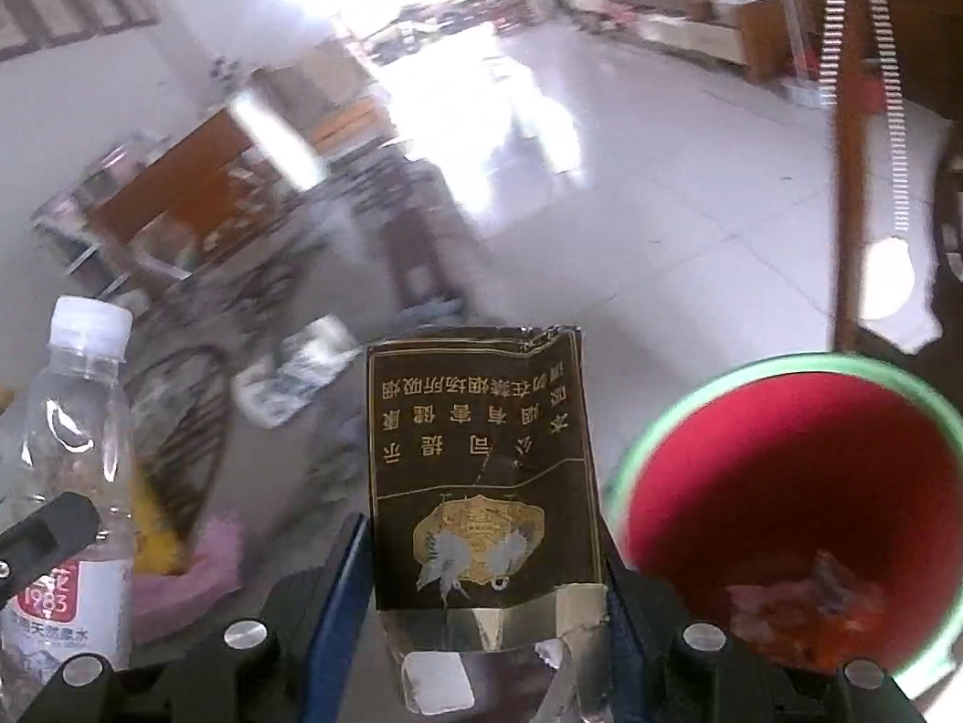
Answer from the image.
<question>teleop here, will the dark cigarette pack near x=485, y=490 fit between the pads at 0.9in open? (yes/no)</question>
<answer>no</answer>
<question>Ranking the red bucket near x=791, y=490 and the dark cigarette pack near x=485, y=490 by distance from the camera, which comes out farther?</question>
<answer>The red bucket, by depth.</answer>
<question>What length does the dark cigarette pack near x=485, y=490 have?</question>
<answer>Roughly 2.6in.</answer>
